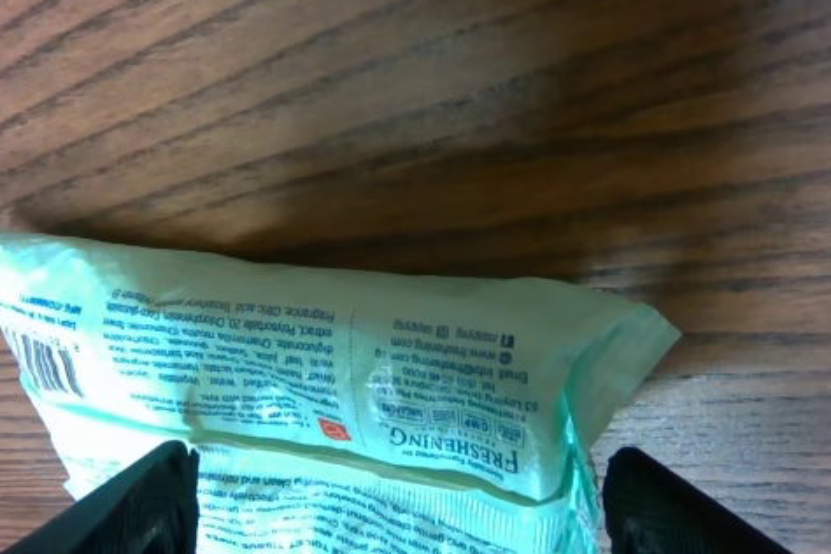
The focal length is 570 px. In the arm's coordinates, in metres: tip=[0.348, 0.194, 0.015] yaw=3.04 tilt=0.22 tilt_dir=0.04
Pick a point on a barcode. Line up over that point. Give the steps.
Barcode: at (44, 358)
Going straight down, the gripper lands at: (439, 392)
Error right in the image: about -0.075 m
Error up in the image: about 0.008 m
Image right, in the arm's axes = (cos(yaw), sin(yaw)) = (cos(3.04), sin(3.04)) = (-0.995, 0.101)
Image up, in the arm's axes = (-sin(yaw), cos(yaw)) = (-0.101, -0.995)
Move = error right * image right + error up * image up = -0.075 * (-0.995, 0.101) + 0.008 * (-0.101, -0.995) = (0.074, -0.016) m
Goal = tip + move = (0.348, 0.194) + (0.074, -0.016) = (0.422, 0.178) m
Length of the move = sqrt(0.074^2 + (-0.016)^2) = 0.076 m
Lined up to begin with (within 0.02 m)? 0.076 >= 0.02, so no
